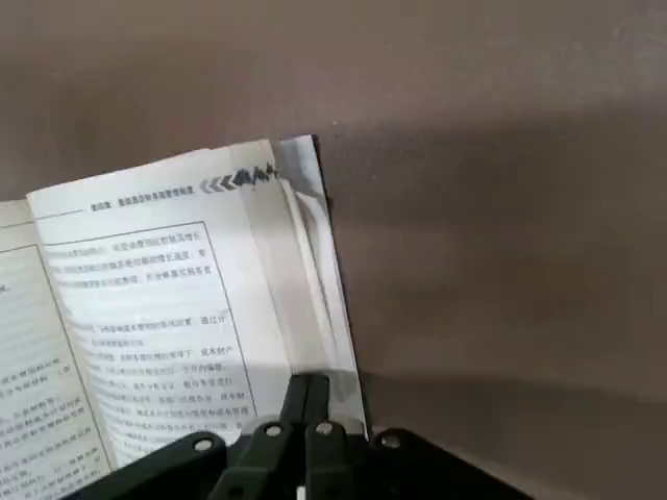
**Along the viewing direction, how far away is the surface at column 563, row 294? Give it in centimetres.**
About 10.8 cm

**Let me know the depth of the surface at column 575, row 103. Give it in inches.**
About 3.7 in

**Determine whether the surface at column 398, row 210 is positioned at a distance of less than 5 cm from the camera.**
No

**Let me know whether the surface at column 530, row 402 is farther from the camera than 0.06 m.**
Yes

